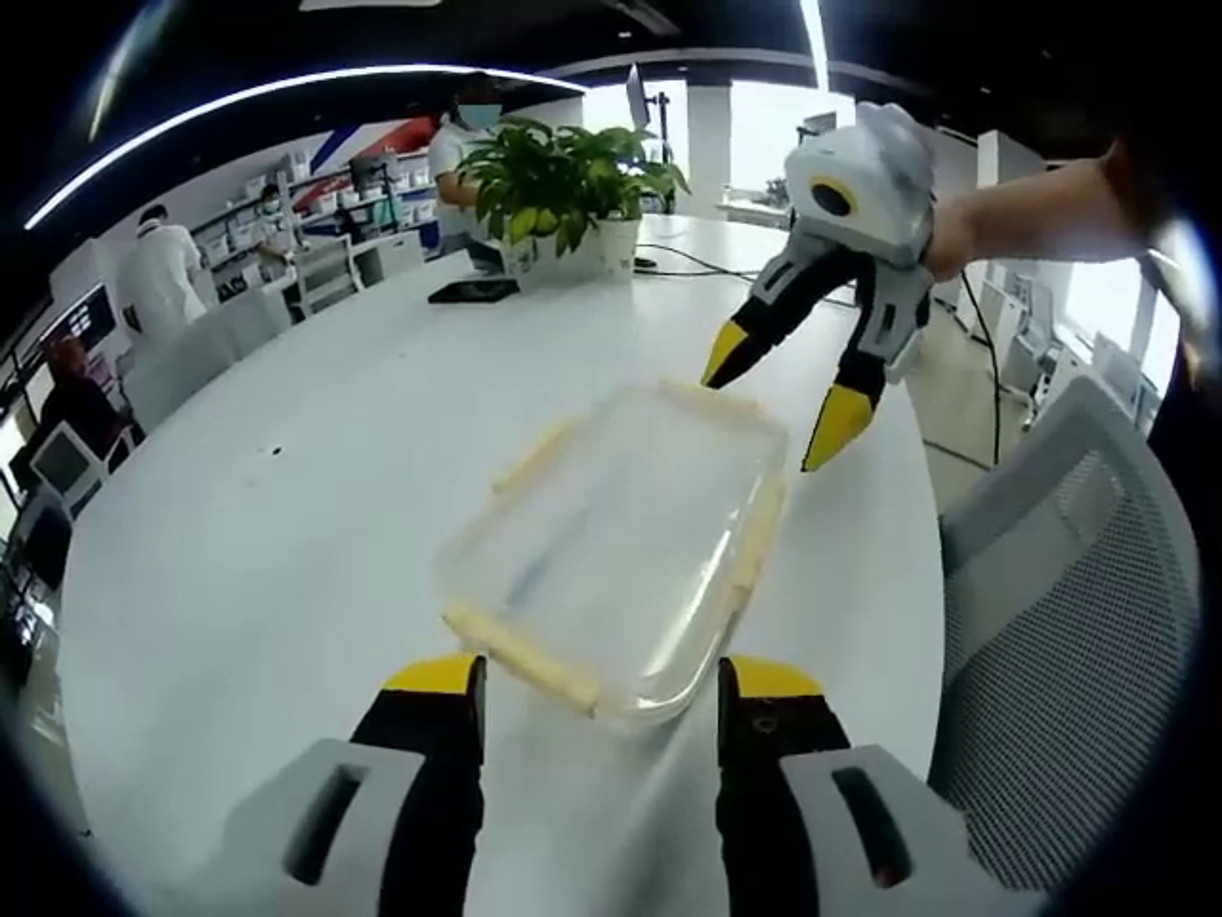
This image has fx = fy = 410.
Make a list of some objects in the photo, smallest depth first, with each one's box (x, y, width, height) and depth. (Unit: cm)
- green potted plant: [460, 118, 229, 159]; 55.3 cm
- black smartphone: [428, 279, 91, 25]; 62.7 cm

